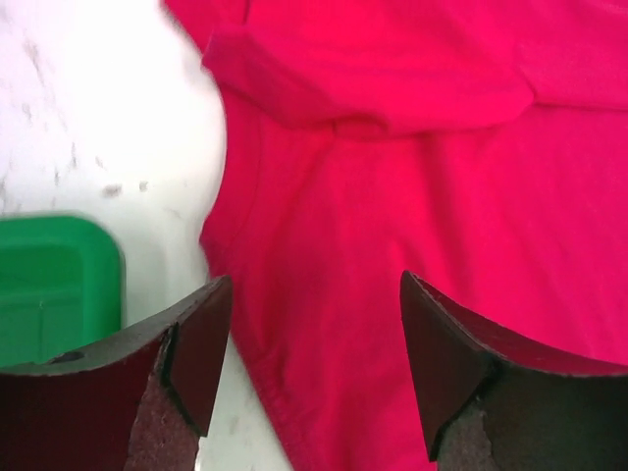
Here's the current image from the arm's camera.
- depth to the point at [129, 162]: 20.4 centimetres
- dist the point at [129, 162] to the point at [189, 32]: 8.6 centimetres
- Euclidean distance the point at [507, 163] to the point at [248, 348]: 20.1 centimetres
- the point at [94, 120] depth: 20.5 centimetres
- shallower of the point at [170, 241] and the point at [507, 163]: the point at [170, 241]
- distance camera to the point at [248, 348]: 18.7 centimetres
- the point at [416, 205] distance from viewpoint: 22.9 centimetres
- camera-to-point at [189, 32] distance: 22.4 centimetres
